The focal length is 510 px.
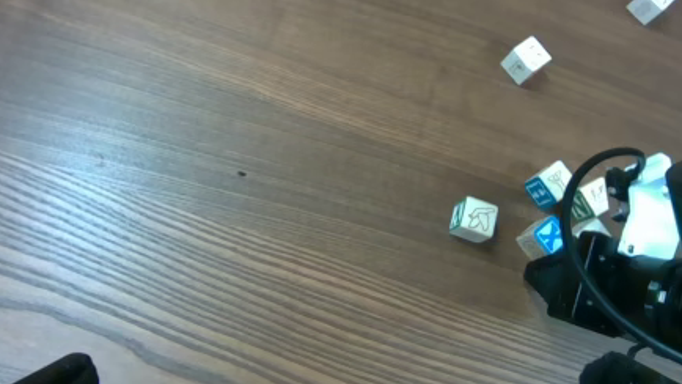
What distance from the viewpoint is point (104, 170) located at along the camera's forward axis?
428 millimetres

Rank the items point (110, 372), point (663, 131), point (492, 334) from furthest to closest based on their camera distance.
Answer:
point (663, 131) → point (492, 334) → point (110, 372)

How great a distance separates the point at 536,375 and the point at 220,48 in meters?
0.408

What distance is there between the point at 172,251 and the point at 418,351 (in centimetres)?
22.1

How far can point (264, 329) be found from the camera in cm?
41.2

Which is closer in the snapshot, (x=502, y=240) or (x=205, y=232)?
(x=205, y=232)

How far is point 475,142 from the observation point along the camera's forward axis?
49.3 cm

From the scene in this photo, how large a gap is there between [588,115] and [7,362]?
563 millimetres

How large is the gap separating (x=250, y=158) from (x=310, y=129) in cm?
6.0

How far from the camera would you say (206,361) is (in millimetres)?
399

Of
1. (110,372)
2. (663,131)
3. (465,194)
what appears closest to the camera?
(110,372)

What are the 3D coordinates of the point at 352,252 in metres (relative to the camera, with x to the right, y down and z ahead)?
(0.011, 0.052, 0.442)

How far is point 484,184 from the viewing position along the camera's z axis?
482mm

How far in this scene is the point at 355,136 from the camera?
0.474 metres

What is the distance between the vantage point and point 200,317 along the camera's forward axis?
0.407 metres

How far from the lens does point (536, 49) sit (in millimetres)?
498

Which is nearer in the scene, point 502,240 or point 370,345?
point 370,345

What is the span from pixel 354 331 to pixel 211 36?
297 millimetres

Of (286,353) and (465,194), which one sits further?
(465,194)

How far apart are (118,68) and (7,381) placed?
0.266 m

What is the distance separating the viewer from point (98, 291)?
1.314ft

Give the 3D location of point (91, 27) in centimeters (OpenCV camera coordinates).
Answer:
(-22.3, -14.7, 46.2)

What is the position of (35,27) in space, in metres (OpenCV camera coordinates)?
(-0.269, -0.145, 0.453)
